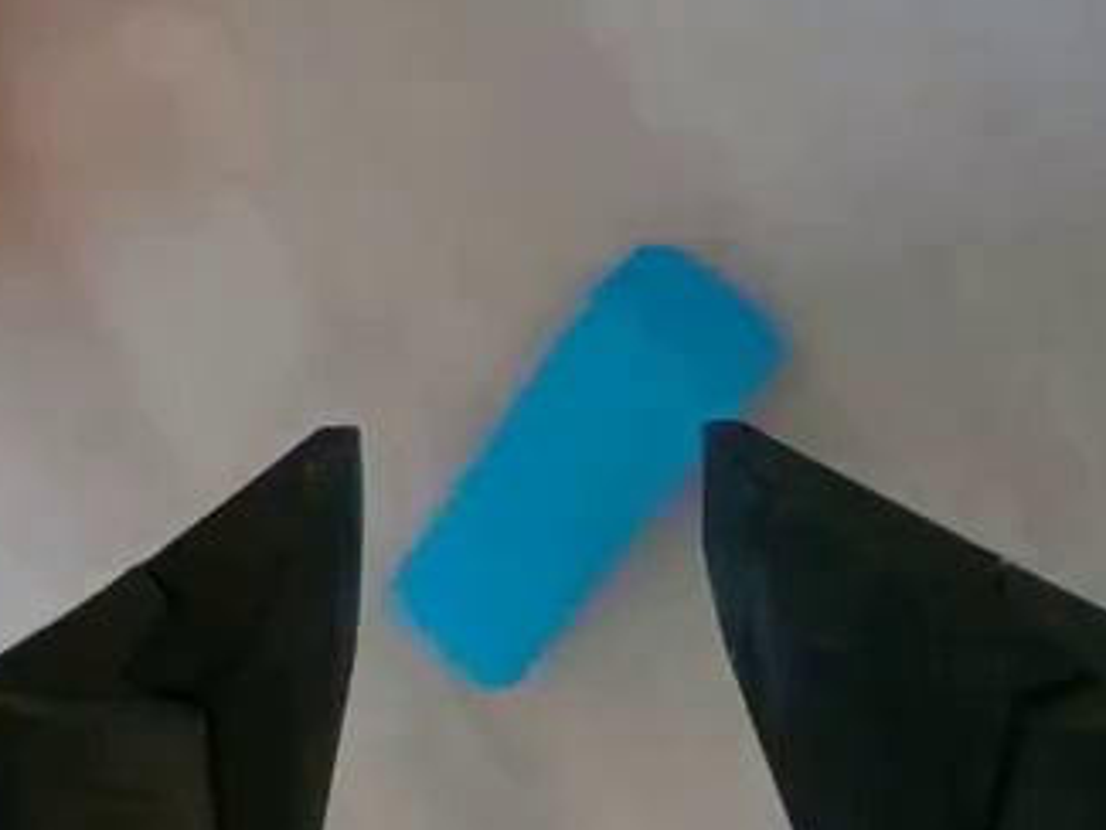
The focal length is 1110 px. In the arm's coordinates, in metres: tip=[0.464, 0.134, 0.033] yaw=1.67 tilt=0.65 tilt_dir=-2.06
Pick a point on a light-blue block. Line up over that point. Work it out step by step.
Light-blue block: pixel (590, 464)
Spot straight below the gripper: (606, 437)
Gap right in the picture ~ -0.002 m
Gap up in the picture ~ -0.003 m
Picture right, in the arm's axes = (cos(yaw), sin(yaw)) = (cos(1.67), sin(1.67)) = (-0.099, 0.995)
Picture up, in the arm's axes = (-sin(yaw), cos(yaw)) = (-0.995, -0.099)
Move = gap right * picture right + gap up * picture up = -0.002 * (-0.099, 0.995) + (-0.003) * (-0.995, -0.099) = (0.003, -0.002) m
New position = tip + move = (0.464, 0.134) + (0.003, -0.002) = (0.467, 0.132) m
Distance to move = sqrt(0.003**2 + (-0.002)**2) = 0.004 m
Lined up to begin with (within 0.02 m)? 0.004 < 0.02, so yes
